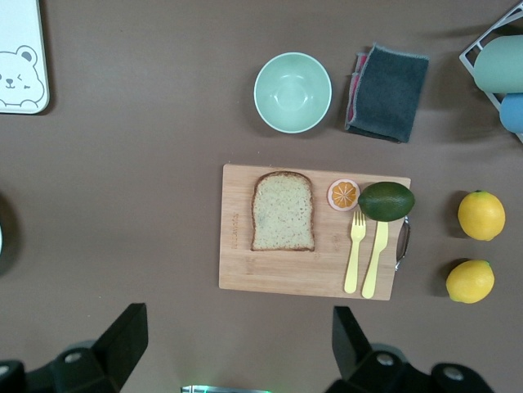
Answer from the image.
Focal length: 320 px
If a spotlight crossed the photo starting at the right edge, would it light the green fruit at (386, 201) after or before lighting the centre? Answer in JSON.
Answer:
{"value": "before"}
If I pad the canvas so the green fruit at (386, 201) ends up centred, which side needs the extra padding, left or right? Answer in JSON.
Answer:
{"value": "right"}
